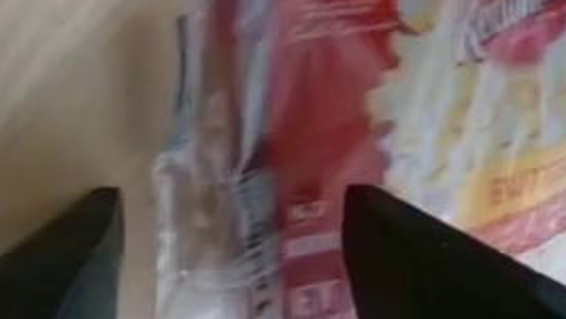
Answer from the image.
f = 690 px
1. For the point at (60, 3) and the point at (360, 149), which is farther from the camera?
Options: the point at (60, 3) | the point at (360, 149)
the point at (360, 149)
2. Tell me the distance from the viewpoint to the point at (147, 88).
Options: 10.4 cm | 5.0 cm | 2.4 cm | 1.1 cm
10.4 cm
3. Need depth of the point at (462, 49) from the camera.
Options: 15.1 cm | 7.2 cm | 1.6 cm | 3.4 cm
15.1 cm
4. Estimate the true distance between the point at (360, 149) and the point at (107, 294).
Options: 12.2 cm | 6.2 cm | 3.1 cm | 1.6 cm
6.2 cm
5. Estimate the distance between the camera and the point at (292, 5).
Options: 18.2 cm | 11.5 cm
11.5 cm
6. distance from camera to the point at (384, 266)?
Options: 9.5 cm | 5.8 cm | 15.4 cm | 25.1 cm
9.5 cm
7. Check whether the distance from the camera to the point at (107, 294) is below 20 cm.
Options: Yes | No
Yes
